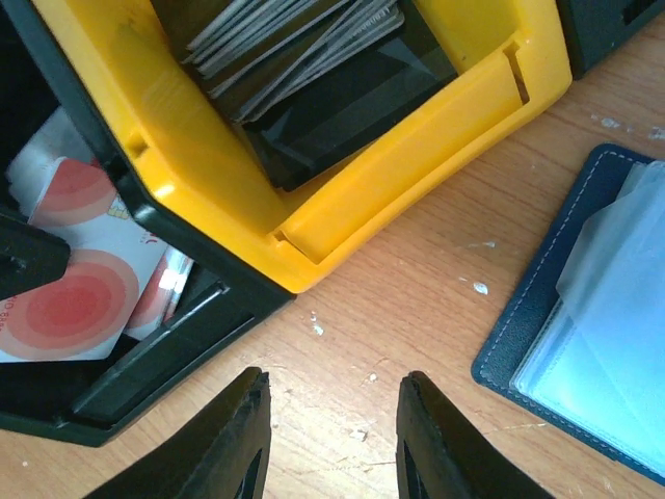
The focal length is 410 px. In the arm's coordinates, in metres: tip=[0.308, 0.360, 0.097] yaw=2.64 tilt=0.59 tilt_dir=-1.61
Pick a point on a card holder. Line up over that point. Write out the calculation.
Card holder: at (606, 171)
Where the gripper would land: (395, 329)
Offset right in the image: about 0.080 m
Offset up in the image: about 0.062 m
Image right, in the arm's axes = (cos(yaw), sin(yaw)) = (cos(2.64), sin(2.64)) = (-0.877, 0.481)
Image up, in the arm's axes = (-sin(yaw), cos(yaw)) = (-0.481, -0.877)
Move = offset right * image right + offset up * image up = 0.080 * (-0.877, 0.481) + 0.062 * (-0.481, -0.877) = (-0.100, -0.016) m
New position = tip + move = (0.308, 0.360) + (-0.100, -0.016) = (0.208, 0.344) m
Length of the move = sqrt((-0.100)^2 + (-0.016)^2) = 0.101 m
Lined up before moving (within 0.02 m)? 0.101 >= 0.02, so no
